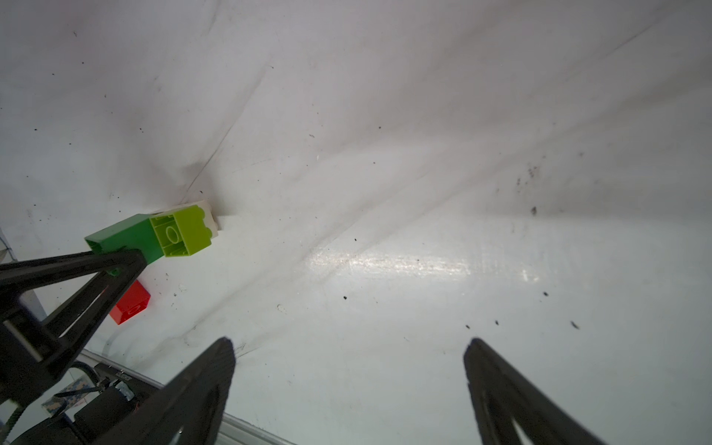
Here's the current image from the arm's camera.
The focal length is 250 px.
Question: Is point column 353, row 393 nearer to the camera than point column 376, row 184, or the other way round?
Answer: point column 376, row 184

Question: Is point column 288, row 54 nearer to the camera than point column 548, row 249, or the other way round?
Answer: point column 548, row 249

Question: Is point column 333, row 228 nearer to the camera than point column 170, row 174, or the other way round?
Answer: point column 333, row 228

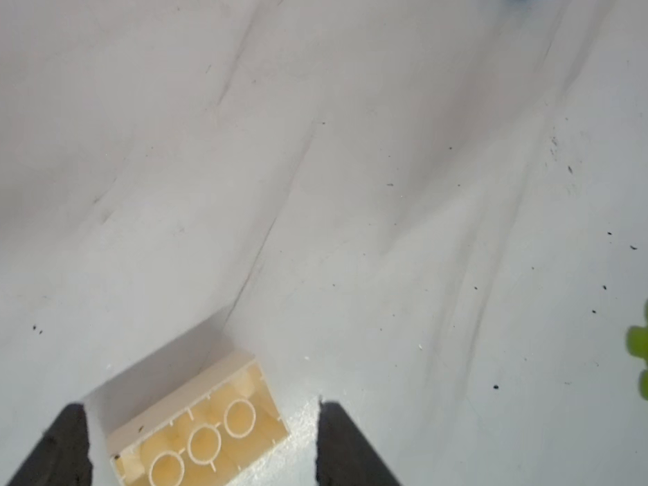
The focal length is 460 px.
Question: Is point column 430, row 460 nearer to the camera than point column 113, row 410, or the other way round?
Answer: point column 113, row 410

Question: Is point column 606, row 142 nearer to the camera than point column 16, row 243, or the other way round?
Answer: point column 16, row 243

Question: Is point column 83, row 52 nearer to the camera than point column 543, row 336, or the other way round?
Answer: point column 83, row 52

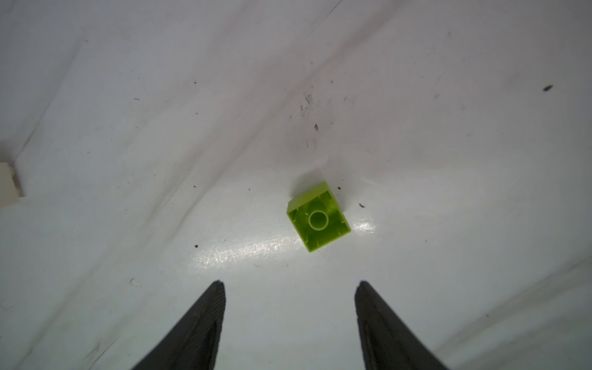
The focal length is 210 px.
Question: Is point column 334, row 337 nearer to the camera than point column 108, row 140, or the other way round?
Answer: point column 108, row 140

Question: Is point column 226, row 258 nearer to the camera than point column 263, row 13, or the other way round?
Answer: point column 263, row 13

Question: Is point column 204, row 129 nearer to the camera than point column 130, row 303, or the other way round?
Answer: point column 204, row 129

